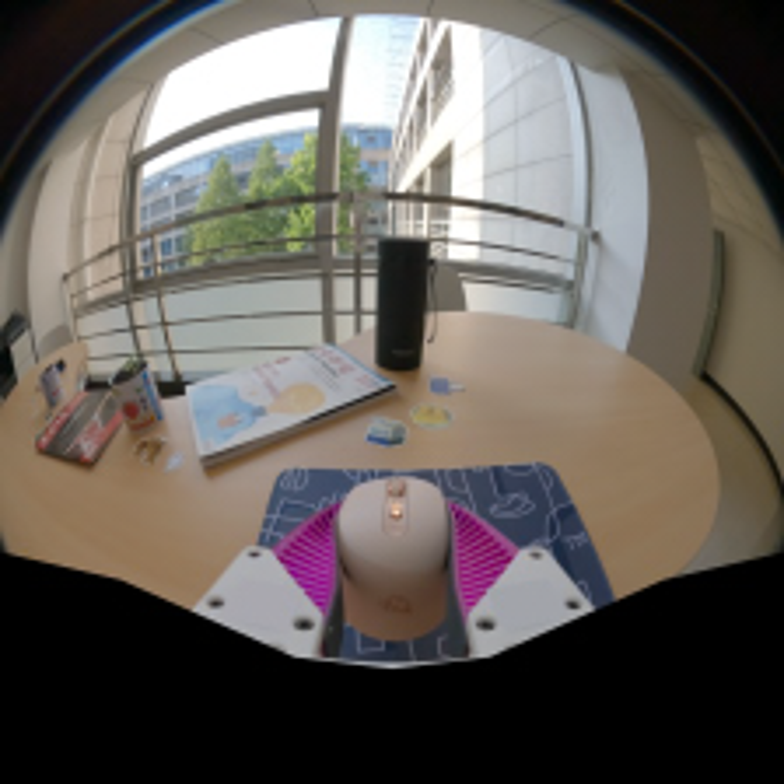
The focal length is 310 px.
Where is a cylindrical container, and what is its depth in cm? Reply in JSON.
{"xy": [404, 264], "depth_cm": 42.5}
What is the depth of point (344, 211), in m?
1.399
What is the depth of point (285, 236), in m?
1.447
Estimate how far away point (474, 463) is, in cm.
33.8
